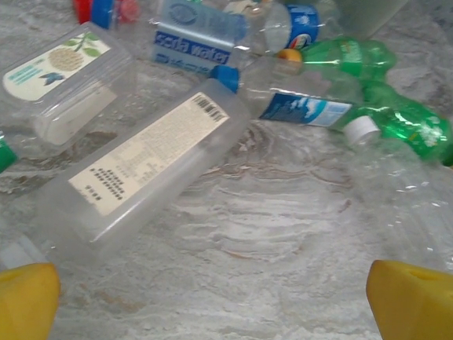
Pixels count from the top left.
Q: Within the frame, could more equal-width items be lined up side by side to the right of the labelled bottle at column 321, row 96 than to its left?
A: no
Q: Would a small leftward step of the gripper, as seen by the wrist camera, shrink its side-to-side gap to the green bottle at column 368, row 59?
A: no
